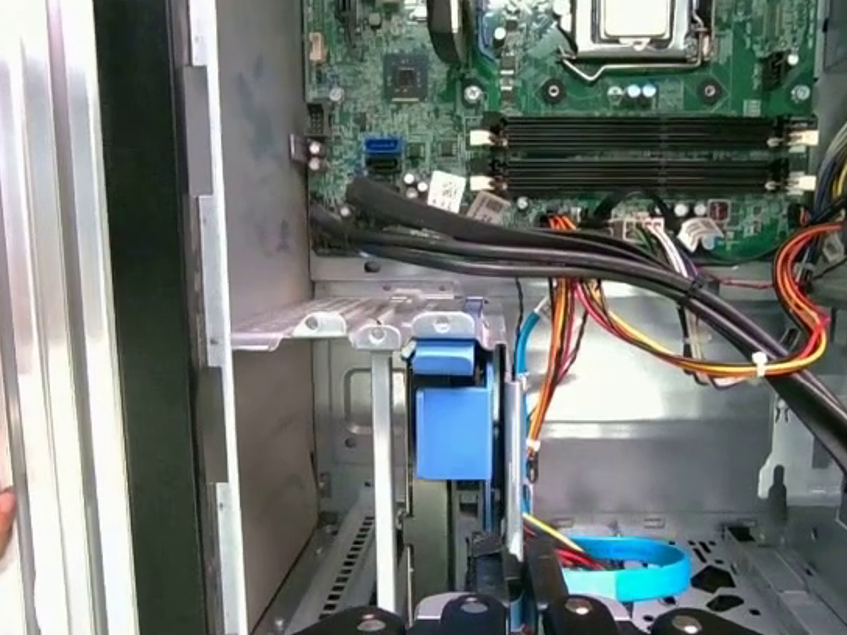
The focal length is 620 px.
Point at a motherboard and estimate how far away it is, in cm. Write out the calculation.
Position in the image: (516, 78)
Edge pixels: (307, 97), (811, 97)
Size in pixels = 811 - 307 = 504 px
Physical size ≈ 24.5 cm
Distance from the camera = focal length × physical size / size in pixels = 620 × 24.5 / 504 = 30.1 cm
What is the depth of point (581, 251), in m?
0.246
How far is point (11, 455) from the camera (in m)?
0.348
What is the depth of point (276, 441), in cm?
27.1
